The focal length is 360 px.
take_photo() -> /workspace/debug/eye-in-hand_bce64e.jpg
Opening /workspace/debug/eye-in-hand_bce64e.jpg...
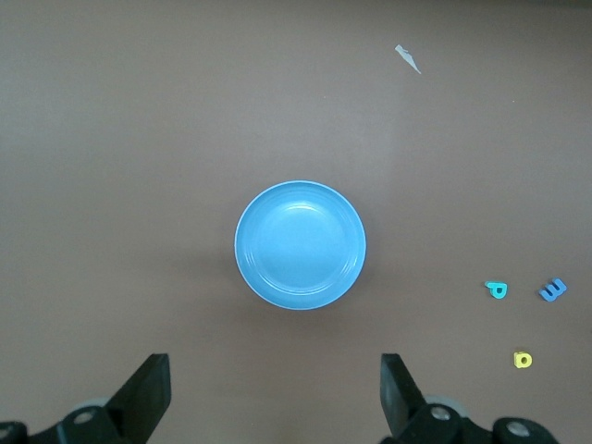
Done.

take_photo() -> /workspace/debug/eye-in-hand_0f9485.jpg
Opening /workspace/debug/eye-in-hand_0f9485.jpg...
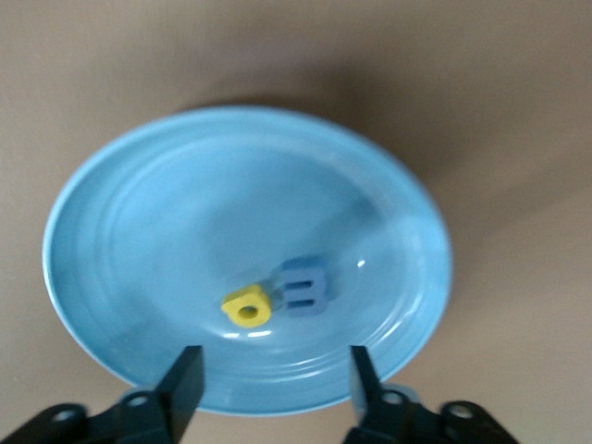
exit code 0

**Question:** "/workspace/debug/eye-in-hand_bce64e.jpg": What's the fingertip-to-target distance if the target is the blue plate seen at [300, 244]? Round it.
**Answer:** My estimate: 40 centimetres.

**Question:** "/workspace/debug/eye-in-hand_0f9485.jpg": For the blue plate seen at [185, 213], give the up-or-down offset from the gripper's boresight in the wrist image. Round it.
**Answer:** Go 7 centimetres up.

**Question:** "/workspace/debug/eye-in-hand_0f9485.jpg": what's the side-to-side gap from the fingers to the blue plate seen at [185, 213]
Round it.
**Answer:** Roughly 5 centimetres to the left.

